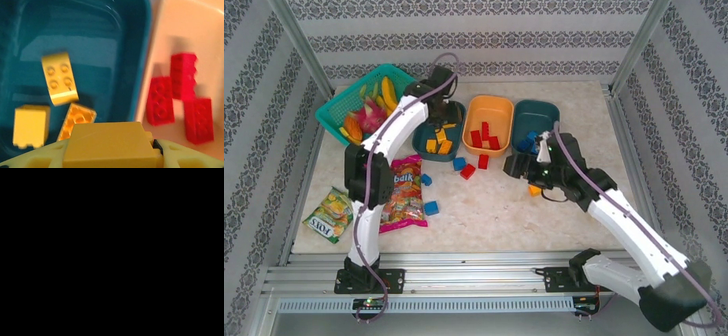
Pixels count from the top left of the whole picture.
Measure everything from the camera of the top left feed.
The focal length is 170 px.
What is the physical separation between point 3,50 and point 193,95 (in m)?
0.24

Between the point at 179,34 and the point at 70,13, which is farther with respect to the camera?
the point at 179,34

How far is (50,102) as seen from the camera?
22.0 cm

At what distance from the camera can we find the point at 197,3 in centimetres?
25.2

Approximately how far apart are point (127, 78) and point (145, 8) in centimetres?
7.7

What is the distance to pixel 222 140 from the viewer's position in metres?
0.24

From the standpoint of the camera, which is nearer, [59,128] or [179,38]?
[59,128]

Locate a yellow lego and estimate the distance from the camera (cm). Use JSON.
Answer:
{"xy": [107, 154], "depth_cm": 6.6}

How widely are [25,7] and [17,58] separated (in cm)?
6.3

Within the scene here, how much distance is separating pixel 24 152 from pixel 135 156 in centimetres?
19.7

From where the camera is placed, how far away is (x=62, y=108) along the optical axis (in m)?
0.22

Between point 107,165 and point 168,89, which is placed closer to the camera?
point 107,165

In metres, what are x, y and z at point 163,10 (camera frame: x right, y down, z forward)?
(0.054, -0.077, 0.178)

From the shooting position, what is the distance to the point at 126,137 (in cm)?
7.6

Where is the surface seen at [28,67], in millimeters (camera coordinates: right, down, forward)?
(-104, -20, 214)

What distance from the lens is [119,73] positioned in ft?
0.74

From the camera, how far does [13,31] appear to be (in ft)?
0.67

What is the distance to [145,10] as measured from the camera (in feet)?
0.58
